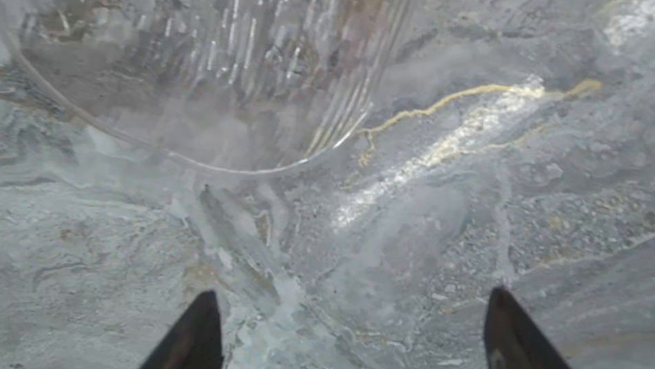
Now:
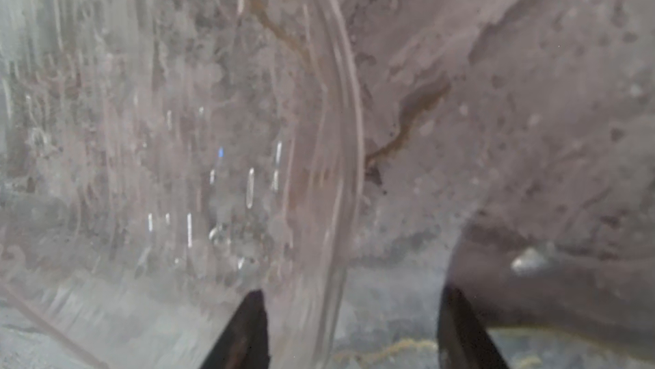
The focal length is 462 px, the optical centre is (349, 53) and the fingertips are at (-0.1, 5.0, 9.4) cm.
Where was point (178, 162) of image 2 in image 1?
[245, 1]
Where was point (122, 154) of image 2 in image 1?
out of view
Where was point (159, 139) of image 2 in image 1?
out of view
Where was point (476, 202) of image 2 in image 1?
[462, 11]
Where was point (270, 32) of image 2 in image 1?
out of view
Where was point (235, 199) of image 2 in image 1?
[291, 26]
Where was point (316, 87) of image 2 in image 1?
out of view
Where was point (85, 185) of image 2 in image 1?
[146, 28]
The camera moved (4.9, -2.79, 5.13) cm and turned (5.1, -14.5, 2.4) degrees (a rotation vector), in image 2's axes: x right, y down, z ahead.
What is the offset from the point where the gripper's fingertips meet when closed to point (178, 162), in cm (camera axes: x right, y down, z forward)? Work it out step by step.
Match in image 1: (245, 1)
Lens distortion: small
Corrected for the turn = (245, 1) rotated by (-5.1, 14.5, -2.4) degrees = (363, 45)
Disparity in x = 363 − 178 = 185 px
Pixels from centre = 363 − 349 = 14 px
Depth = (focal length × move right − pixels from centre × move ahead) / disparity = (462 × 4.9 − 14 × 5.13) / 185 = (2263.8 − 71.82) / 185 = 2191.98 / 185 = 11.8 cm
Right of the camera ≈ -4.4 cm
Down from the camera ≈ 2.6 cm
From the fingertips = (right, down, depth) − fingertips = (-4.4, 2.6, 11.8) − (-0.1, 5.0, 9.4) = (-4.3, -2.4, 2.4) cm
Between the fingers? no
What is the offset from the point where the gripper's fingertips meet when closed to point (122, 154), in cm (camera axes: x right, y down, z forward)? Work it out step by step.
Match in image 1: out of view, so can't triangulate
Estimated depth ≈ 12.7 cm
Right of the camera ≈ -6.3 cm
Down from the camera ≈ 2.6 cm
From the fingertips = (right, down, depth) − fingertips = (-6.3, 2.6, 12.7) − (-0.1, 5.0, 9.4) = (-6.2, -2.4, 3.3) cm
Between the fingers? no
